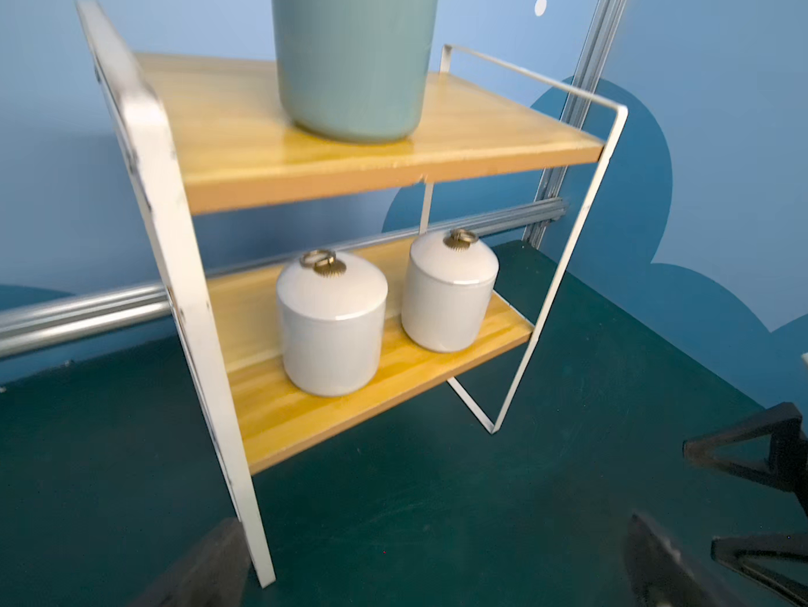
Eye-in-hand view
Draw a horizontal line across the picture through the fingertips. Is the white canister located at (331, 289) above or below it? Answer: above
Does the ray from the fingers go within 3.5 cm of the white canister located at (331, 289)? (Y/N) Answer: N
